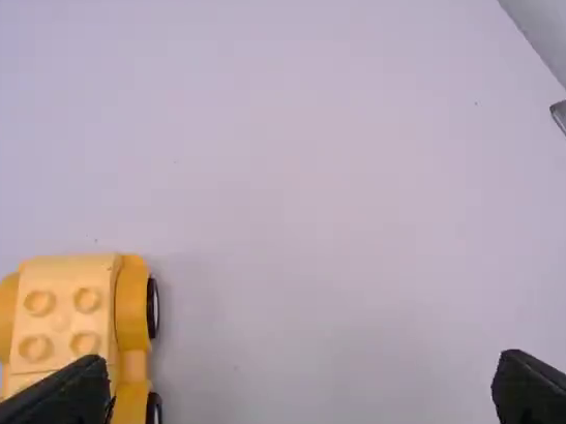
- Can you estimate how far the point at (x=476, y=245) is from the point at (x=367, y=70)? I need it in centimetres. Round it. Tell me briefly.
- It comes to 14 cm.
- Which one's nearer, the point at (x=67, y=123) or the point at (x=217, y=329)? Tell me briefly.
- The nearer one is the point at (x=217, y=329).
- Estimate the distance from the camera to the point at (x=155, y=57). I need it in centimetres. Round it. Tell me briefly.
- 25 cm or so.
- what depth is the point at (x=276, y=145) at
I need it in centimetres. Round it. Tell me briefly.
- The point at (x=276, y=145) sits about 24 cm away.
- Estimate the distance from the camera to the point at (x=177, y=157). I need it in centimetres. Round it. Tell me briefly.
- Around 23 cm.
